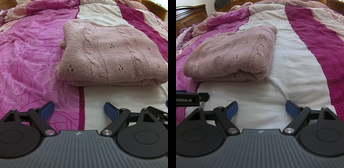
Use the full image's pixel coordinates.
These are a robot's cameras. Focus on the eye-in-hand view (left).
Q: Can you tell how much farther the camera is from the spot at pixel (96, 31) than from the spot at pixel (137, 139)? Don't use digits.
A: five inches
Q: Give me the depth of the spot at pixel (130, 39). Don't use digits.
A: six inches
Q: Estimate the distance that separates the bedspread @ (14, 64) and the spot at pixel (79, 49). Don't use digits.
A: six inches
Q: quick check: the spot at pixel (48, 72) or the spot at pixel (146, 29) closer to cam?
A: the spot at pixel (48, 72)
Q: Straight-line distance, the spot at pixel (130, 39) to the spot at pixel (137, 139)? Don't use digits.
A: seven inches
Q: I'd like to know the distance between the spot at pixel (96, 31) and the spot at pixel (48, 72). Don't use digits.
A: five inches
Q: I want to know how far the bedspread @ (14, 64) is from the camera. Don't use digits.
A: seven inches
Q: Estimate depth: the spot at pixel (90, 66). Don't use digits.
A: five inches
